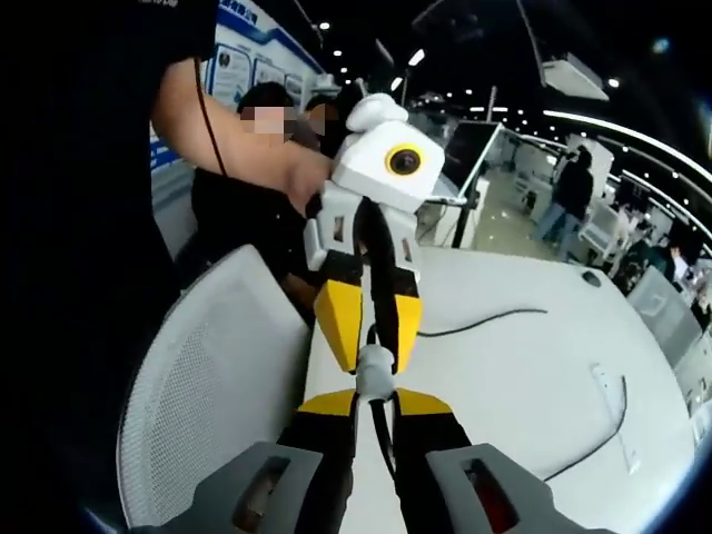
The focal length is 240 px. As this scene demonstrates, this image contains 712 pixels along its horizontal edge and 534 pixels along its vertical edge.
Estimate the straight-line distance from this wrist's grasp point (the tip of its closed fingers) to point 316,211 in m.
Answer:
0.116

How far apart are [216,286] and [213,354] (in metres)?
0.085

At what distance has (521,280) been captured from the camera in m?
0.554

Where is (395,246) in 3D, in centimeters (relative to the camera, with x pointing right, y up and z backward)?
(2.0, 2.2, -16.8)

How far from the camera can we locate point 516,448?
0.214 m

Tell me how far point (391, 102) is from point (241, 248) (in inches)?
10.32

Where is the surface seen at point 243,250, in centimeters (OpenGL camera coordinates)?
(-17.3, 3.6, -29.5)

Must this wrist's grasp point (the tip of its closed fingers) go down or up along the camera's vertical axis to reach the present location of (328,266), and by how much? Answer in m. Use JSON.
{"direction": "up", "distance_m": 0.068}

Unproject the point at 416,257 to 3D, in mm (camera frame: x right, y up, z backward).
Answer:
(37, 14, -172)

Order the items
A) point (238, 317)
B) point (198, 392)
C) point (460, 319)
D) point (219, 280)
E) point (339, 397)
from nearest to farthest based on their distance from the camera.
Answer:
point (339, 397) < point (198, 392) < point (219, 280) < point (238, 317) < point (460, 319)

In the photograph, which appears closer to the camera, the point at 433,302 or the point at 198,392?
the point at 198,392

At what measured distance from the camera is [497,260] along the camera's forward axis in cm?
62.4

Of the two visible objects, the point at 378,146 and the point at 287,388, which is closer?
the point at 378,146

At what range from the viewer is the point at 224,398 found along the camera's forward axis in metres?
0.217

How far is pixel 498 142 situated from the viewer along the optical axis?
3.753 metres

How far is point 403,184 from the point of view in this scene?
164mm

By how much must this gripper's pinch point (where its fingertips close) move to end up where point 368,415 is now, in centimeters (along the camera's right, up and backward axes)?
(-0.2, -12.1, -14.7)

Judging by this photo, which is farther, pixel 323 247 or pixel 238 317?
pixel 238 317

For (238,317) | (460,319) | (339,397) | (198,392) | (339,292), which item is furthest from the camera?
(460,319)

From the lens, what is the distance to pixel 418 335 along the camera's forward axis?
0.390m

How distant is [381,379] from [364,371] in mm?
10

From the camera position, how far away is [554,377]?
306 millimetres

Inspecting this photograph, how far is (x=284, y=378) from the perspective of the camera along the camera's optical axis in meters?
0.314

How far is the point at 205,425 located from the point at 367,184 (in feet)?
0.970

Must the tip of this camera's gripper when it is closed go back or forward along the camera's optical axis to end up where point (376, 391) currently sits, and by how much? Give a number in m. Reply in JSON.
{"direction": "back", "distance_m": 0.022}

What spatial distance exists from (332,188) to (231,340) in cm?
23.3

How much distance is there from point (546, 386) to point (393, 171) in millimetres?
426
